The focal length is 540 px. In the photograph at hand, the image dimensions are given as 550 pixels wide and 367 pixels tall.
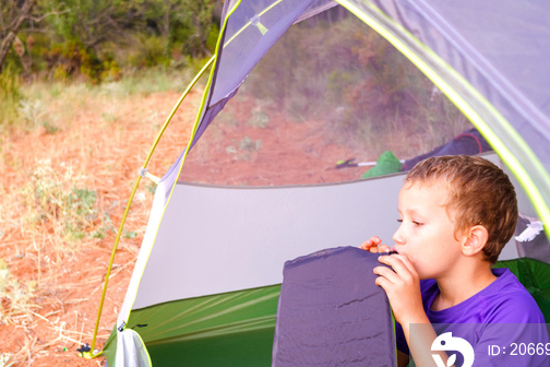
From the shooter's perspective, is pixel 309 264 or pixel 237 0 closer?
pixel 309 264

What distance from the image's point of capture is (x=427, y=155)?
289 centimetres

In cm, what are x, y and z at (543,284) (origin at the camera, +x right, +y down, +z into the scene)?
(114, 43, 239)

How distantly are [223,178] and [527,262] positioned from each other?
4.68 feet

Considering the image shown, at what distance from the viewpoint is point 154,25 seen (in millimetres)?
13022

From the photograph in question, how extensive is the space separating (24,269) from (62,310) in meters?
0.52

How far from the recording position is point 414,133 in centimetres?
313

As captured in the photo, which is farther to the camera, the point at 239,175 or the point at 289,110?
the point at 289,110

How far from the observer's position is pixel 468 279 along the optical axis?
4.15 feet

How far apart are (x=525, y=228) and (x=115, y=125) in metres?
4.27

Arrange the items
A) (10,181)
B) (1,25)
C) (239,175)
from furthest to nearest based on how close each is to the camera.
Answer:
(1,25) > (10,181) > (239,175)

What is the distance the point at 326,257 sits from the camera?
1427 millimetres

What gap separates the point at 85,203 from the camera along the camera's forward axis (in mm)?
3736

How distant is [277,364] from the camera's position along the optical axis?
1.36 metres

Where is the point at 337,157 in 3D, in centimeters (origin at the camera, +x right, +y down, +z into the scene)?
(34, -14, 299)

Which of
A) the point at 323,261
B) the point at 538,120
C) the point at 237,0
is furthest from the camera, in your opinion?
the point at 237,0

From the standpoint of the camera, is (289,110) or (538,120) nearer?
(538,120)

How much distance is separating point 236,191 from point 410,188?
1.36 metres

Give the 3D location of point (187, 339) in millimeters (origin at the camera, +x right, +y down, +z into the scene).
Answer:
(-376, 666, 2280)

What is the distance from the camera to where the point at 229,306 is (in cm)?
236

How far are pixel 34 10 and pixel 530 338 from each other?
34.7 ft

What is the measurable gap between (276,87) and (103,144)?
1885 millimetres

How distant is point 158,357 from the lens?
2.22m
